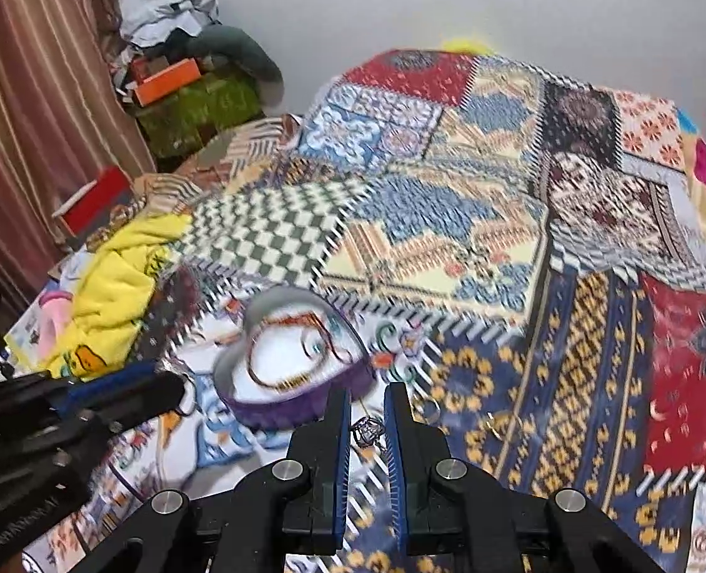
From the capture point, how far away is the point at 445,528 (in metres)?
0.06

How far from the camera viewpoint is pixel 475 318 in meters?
0.25

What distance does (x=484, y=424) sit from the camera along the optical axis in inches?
8.61

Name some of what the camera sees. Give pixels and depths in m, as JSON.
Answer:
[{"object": "silver charm", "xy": [366, 429], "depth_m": 0.226}]

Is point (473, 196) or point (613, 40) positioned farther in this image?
point (613, 40)

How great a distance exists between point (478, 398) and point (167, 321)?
0.29 metres

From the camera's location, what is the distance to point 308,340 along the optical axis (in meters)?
0.26

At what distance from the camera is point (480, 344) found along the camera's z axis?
240 millimetres

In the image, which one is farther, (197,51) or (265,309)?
(197,51)

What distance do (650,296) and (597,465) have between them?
13.1 centimetres

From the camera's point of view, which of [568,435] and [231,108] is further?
[231,108]

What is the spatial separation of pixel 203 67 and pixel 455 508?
5.758 ft

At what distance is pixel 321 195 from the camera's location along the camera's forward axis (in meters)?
0.38

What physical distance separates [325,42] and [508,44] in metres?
0.75

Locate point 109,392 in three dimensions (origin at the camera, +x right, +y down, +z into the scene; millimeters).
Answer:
(-105, 45, 137)

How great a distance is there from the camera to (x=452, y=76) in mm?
647

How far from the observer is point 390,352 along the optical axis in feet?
0.88

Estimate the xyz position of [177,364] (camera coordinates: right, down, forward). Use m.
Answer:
(-0.144, 0.063, 0.287)
